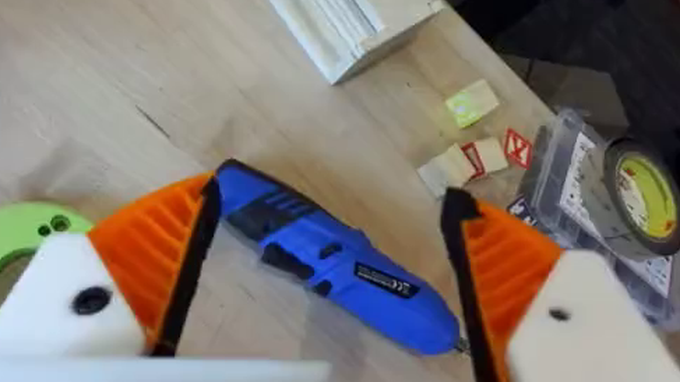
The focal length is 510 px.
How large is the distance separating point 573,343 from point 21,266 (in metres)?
0.271

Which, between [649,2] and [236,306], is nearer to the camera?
[236,306]

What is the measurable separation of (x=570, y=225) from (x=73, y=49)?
0.416 metres

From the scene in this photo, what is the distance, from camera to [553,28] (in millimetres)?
2252

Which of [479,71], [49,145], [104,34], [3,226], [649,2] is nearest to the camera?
[3,226]

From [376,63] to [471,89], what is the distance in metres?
0.088

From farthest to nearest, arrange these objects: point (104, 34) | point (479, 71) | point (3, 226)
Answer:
point (479, 71) → point (104, 34) → point (3, 226)

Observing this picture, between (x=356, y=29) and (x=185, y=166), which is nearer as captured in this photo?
(x=185, y=166)

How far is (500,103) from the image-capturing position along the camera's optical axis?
51.2cm

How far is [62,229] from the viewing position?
0.280 meters

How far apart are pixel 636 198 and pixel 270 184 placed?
36.6cm

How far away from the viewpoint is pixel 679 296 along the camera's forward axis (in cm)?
51.0

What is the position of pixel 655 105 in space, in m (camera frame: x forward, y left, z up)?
(2.457, -1.489, 0.409)

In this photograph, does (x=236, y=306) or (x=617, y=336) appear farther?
(x=236, y=306)

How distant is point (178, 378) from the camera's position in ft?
0.290

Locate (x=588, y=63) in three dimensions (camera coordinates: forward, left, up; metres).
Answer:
(2.291, -1.102, 0.570)

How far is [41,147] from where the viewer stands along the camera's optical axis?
0.979 feet

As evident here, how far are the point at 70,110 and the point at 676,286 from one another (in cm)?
55.1

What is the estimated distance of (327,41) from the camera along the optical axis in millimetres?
412

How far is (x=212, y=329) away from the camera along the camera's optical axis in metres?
0.318

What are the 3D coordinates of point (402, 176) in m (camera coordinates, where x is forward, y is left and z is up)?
(0.425, -0.052, 0.012)

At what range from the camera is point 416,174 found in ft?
1.422

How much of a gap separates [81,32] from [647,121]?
2.589 m
